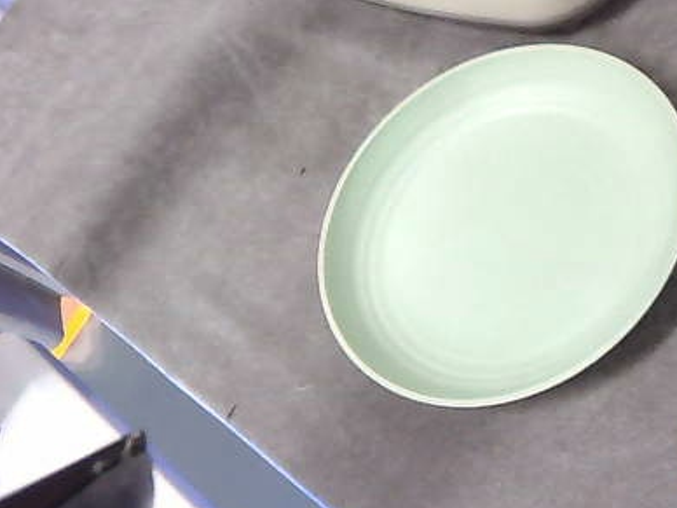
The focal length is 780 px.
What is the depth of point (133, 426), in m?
0.47
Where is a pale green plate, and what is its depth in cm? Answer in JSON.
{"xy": [508, 217], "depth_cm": 39.9}
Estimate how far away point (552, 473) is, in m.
0.34
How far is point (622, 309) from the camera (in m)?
0.34
